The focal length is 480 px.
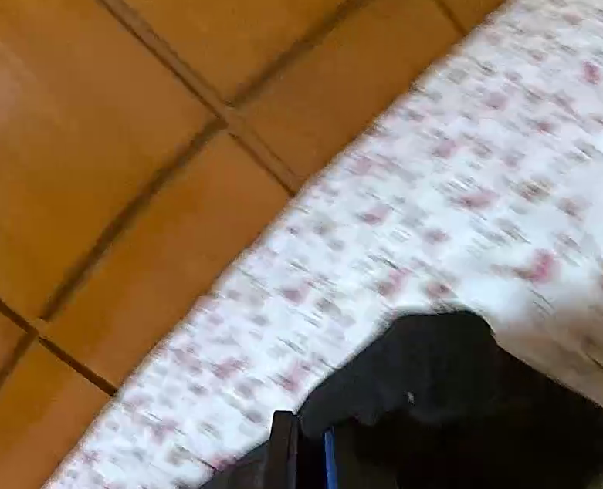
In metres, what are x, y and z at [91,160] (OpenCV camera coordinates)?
(-0.262, -0.111, 0.550)

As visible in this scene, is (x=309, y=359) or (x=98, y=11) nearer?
(x=309, y=359)

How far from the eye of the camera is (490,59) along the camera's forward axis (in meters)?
0.536

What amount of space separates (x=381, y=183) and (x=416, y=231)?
12.4cm

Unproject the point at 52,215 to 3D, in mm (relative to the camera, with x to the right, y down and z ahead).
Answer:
(-315, -43, 546)

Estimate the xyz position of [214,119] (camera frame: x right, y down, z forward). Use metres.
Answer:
(-0.112, -0.162, 0.593)

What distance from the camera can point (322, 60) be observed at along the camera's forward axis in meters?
0.623

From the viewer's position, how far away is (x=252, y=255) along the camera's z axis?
1.937 ft

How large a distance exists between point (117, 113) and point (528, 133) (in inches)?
18.25

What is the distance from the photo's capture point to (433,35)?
2.197ft

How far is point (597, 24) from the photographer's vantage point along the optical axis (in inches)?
16.29

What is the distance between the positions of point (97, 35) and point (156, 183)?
0.690 ft

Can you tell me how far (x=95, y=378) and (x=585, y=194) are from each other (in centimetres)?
62.1

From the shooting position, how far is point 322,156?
0.653 metres

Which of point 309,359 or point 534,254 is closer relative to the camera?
point 534,254

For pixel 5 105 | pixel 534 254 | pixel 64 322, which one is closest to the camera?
pixel 534 254

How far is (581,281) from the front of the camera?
0.725 feet

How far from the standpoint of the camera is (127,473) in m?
0.419

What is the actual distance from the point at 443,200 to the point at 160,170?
362 mm

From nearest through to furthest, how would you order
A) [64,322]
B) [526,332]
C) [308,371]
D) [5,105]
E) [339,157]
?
[526,332], [308,371], [5,105], [64,322], [339,157]

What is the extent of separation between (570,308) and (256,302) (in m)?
0.329

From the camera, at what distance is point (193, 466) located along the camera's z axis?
1.162ft

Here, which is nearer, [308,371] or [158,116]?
[308,371]
